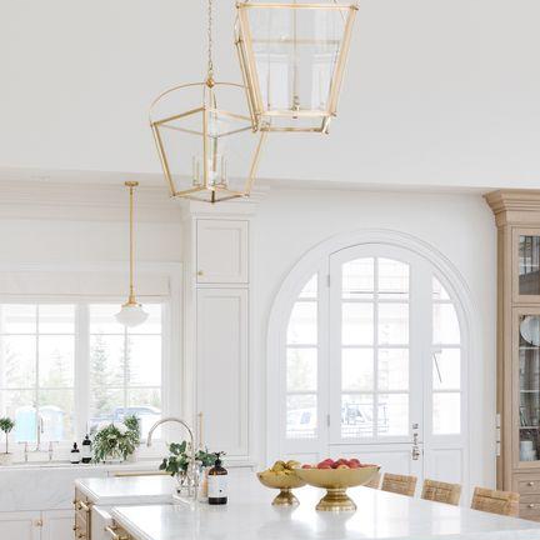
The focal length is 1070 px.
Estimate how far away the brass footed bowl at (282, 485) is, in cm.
469.5
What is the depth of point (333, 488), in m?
4.270
